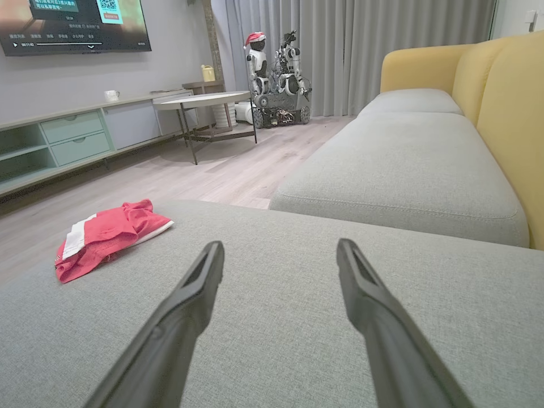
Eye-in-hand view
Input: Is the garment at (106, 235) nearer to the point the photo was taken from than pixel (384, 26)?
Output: Yes
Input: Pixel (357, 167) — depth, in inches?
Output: About 29.0 inches
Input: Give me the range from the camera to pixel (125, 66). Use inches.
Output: About 105.9 inches
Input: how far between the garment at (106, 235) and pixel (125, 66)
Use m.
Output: About 2.844 metres
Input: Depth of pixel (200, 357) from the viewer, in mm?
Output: About 254 millimetres
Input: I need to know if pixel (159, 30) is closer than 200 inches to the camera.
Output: Yes
